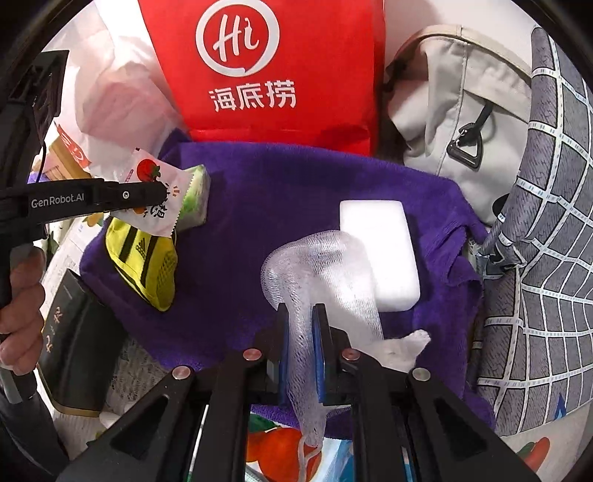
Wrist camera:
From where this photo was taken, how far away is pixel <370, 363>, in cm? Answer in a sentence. Pixel <370, 363> has a depth from the camera of 7.0 cm.
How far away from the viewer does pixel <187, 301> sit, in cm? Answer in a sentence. Measured from the camera, pixel <187, 301> is 16.7 cm away.
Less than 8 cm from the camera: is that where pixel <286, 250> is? nope
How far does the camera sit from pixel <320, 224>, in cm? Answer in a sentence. Along the camera's viewing axis, pixel <320, 224> is 19.2 cm out.
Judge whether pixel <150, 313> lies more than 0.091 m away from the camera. yep
